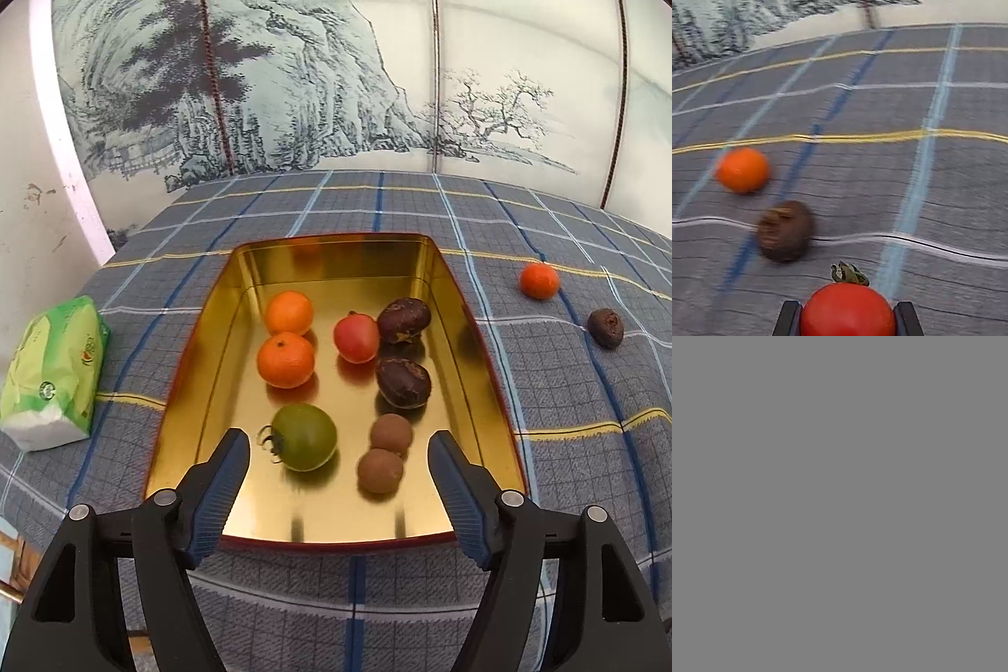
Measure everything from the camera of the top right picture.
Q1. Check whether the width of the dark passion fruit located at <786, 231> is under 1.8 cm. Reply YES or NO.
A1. NO

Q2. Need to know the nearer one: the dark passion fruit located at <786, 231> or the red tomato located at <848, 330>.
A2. the red tomato

